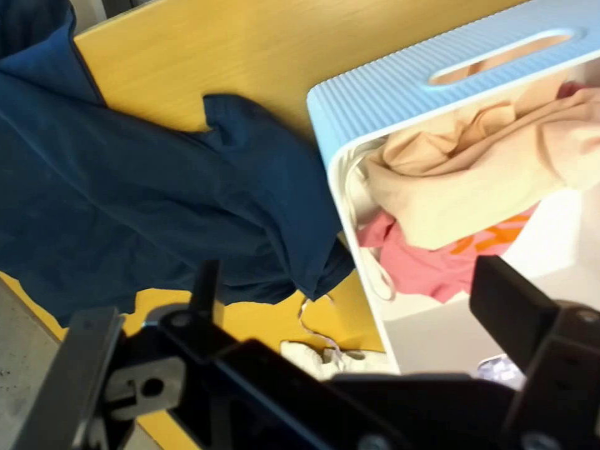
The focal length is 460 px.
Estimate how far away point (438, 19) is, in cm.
40.7
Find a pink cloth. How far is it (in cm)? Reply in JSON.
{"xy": [430, 272], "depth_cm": 54.5}
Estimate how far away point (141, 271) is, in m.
0.533
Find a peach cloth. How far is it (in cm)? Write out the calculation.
Location: (457, 174)
Edges: (499, 101), (539, 200)
Apparent size = √((539 - 499)² + (200 - 101)²) = 107 px
Physical size ≈ 9.5 cm
Depth = focal length × physical size / apparent size = 460 × 9.5 / 107 = 40.8 cm
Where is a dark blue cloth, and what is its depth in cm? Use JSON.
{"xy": [107, 199], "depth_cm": 46.2}
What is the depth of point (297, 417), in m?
0.077
